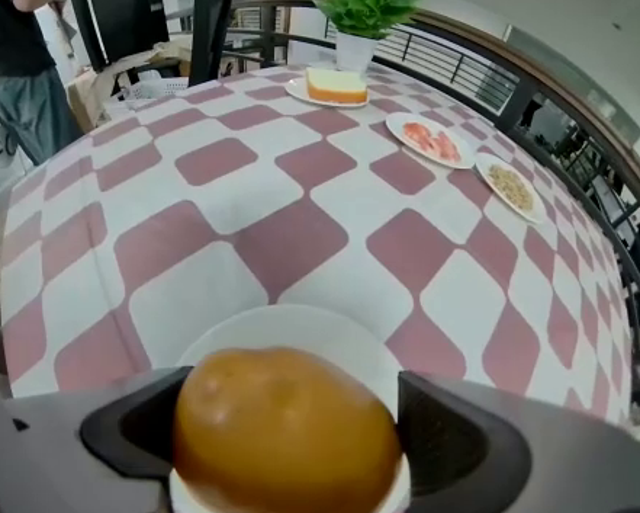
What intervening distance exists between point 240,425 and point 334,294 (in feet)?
0.388

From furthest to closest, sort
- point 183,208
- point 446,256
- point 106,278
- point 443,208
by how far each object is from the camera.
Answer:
point 443,208
point 446,256
point 183,208
point 106,278

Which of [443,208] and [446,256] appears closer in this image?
[446,256]

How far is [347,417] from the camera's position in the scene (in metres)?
0.073

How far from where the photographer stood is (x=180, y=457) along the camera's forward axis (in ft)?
0.194

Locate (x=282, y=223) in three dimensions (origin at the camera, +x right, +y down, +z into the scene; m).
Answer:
(-0.033, -0.030, 0.189)

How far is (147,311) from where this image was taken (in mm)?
128

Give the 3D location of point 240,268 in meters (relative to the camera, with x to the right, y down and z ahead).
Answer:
(-0.061, 0.009, 0.161)

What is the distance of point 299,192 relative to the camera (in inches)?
8.29

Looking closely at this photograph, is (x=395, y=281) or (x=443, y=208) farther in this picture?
(x=443, y=208)

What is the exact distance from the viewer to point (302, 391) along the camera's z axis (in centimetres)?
7.1

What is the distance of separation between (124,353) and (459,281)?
30.0 centimetres

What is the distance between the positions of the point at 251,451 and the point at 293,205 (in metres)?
0.184

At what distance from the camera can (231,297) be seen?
14.9 centimetres

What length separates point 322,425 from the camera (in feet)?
0.222

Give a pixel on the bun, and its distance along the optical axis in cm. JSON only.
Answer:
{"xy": [283, 414], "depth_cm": 6.5}

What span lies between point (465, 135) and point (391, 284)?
0.397 m

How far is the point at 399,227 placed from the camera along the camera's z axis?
0.216m

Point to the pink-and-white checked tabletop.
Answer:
(256,191)
